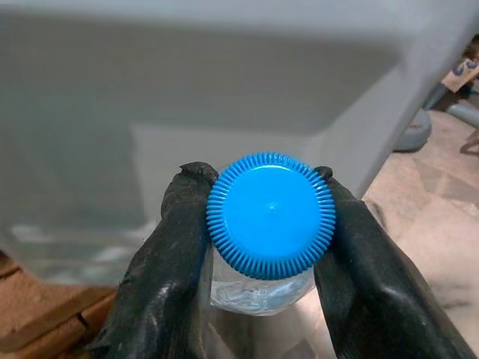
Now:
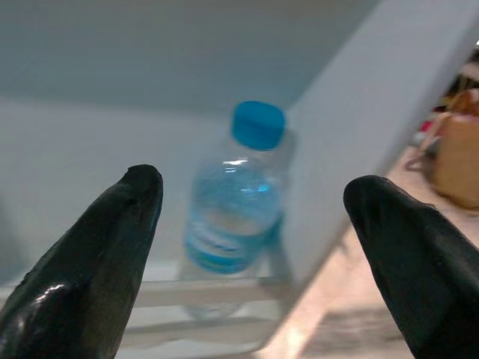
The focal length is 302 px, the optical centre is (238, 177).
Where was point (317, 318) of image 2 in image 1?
hidden
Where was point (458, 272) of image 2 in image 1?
on the gripper
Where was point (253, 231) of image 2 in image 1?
hidden
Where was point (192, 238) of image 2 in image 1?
hidden
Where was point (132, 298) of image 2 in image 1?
on the gripper
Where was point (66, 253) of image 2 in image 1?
on the gripper
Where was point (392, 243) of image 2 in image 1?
on the gripper
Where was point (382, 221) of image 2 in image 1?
on the gripper
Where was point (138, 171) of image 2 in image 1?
on the gripper
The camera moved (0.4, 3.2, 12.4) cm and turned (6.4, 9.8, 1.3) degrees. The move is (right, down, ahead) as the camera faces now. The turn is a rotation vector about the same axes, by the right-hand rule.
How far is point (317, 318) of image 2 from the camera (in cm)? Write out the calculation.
Same point in image 1: hidden, so can't triangulate
Estimated depth ≈ 66.6 cm
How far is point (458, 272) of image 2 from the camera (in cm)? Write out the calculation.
Same point in image 1: it moves with the camera, so can't triangulate
Estimated depth ≈ 6.0 cm
